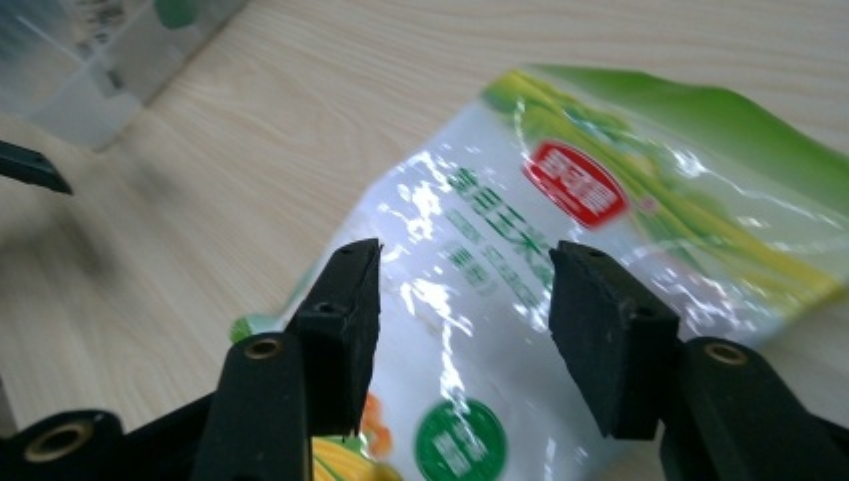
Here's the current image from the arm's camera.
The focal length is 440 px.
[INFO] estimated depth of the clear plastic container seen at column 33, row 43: 38.7cm.
